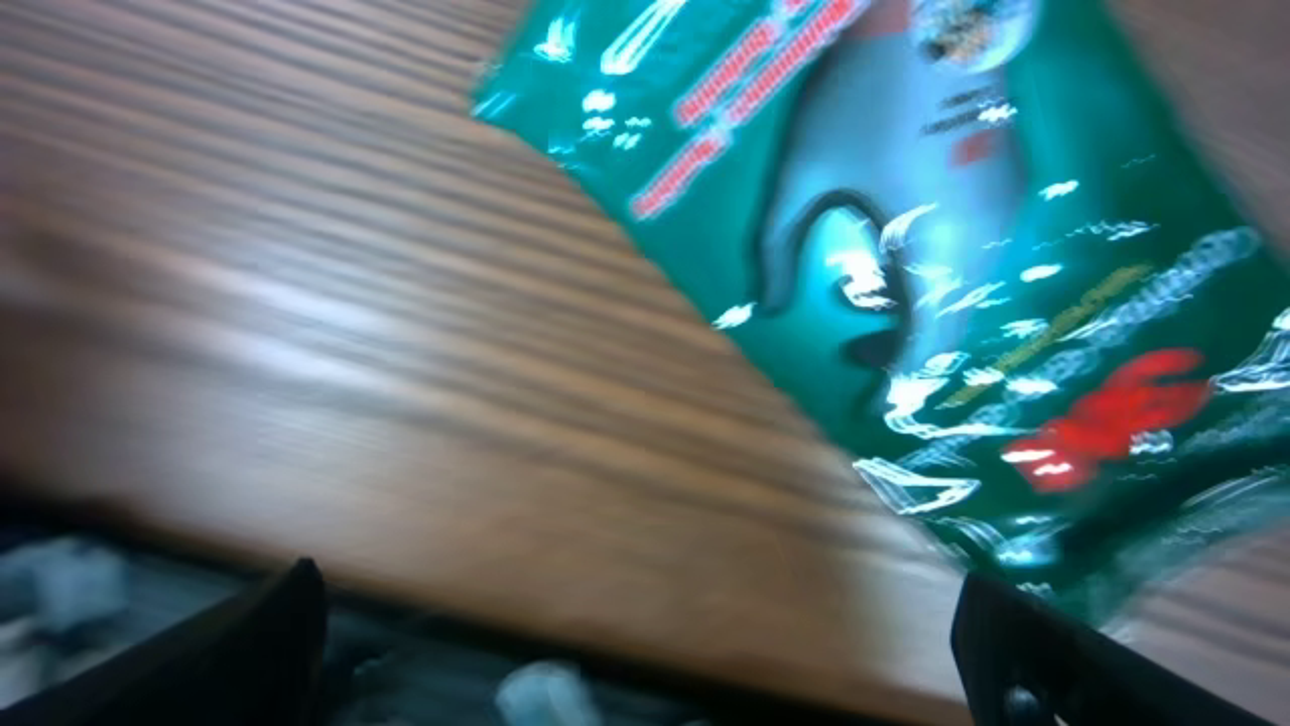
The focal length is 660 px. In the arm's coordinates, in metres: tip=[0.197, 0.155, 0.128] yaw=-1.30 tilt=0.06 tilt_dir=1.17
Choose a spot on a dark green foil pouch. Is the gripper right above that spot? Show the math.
Dark green foil pouch: at (897, 172)
Going straight down, the gripper lands at: (661, 305)
Gap right in the picture ≈ 0.067 m
Gap up in the picture ≈ 0.048 m
Picture right, in the arm's axes = (cos(yaw), sin(yaw)) = (cos(-1.30), sin(-1.30)) = (0.267, -0.964)
Picture up, in the arm's axes = (-sin(yaw), cos(yaw)) = (0.964, 0.267)
Move = gap right × picture right + gap up × picture up = 0.067 × (0.267, -0.964) + 0.048 × (0.964, 0.267) = (0.064, -0.052) m
New position = tip + move = (0.197, 0.155) + (0.064, -0.052) = (0.261, 0.103) m
Length of the move = √(0.064² + (-0.052)²) = 0.082 m
Lined up (within 0.02 m)? 0.082 ≥ 0.02, so no
